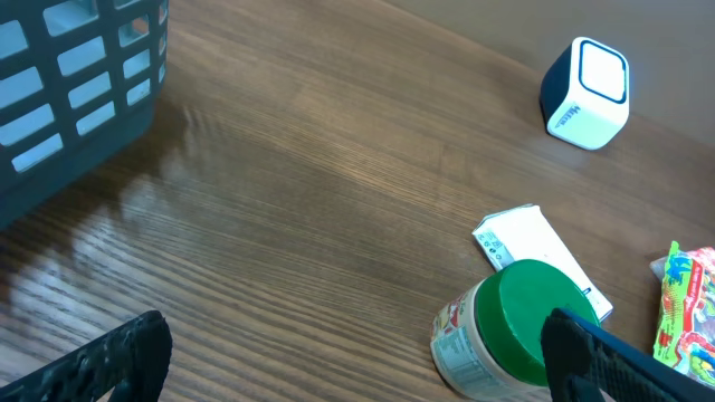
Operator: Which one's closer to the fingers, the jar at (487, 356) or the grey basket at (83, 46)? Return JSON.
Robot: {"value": "jar"}
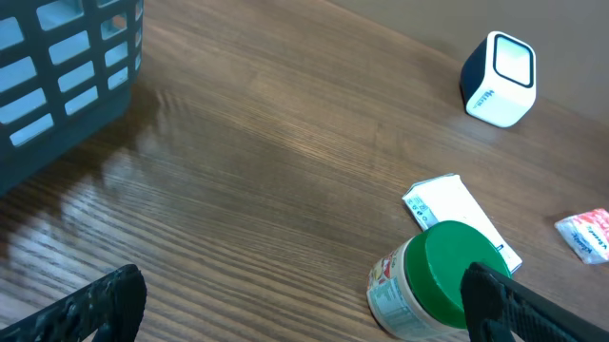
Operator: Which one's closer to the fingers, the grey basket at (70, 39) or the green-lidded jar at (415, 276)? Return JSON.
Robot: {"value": "green-lidded jar"}
